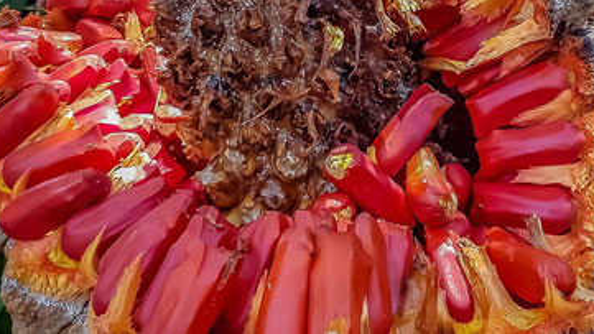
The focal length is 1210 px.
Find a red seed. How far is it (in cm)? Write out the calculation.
Pixel: (143, 245)
Edge pixels: (91, 303), (193, 191)
Apparent size = sqrt((193 - 91)^2 + (303 - 191)^2) = 151 px
Physical size: about 4.4 cm
Distance from the camera = focal length * physical size / apparent size = 1210 * 4.4 / 151 = 35.3 cm
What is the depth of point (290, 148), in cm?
37.4
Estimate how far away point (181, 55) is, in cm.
36.8
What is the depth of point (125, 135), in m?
0.41
